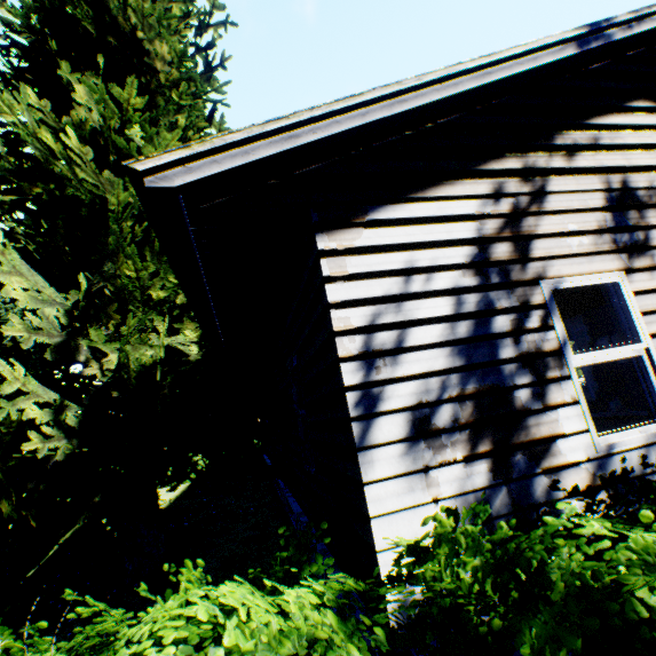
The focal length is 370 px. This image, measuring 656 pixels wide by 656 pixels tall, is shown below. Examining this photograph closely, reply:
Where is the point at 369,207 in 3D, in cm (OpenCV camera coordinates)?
(38, -110, 335)

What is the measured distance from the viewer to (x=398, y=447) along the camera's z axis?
9.32 ft

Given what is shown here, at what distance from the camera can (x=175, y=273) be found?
397 cm

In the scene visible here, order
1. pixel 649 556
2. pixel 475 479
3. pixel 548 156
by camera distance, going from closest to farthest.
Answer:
pixel 649 556 → pixel 475 479 → pixel 548 156

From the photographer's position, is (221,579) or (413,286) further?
(221,579)

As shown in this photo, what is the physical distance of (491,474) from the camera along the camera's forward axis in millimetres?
2937

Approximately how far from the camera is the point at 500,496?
291 cm

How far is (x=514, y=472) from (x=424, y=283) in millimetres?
1717

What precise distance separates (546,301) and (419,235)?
53.6 inches

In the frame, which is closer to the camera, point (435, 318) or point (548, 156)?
point (435, 318)

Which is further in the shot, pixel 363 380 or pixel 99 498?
pixel 99 498

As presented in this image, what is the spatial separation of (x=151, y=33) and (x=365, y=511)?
12.1 m

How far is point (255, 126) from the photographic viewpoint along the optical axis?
2609mm

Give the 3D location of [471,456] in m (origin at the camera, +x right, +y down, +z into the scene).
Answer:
(1.14, 1.02, 2.94)

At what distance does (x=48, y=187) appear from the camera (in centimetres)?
731

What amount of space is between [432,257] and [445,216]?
0.47 m

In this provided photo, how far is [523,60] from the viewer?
353 centimetres

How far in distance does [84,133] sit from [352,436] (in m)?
9.15

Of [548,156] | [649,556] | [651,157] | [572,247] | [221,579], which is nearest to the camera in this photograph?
[649,556]

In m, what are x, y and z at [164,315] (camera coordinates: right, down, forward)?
(-3.57, -0.27, 7.96)

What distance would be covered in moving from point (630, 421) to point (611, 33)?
9972mm

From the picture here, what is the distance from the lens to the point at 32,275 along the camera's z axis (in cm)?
606

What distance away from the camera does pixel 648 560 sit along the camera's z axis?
1331mm
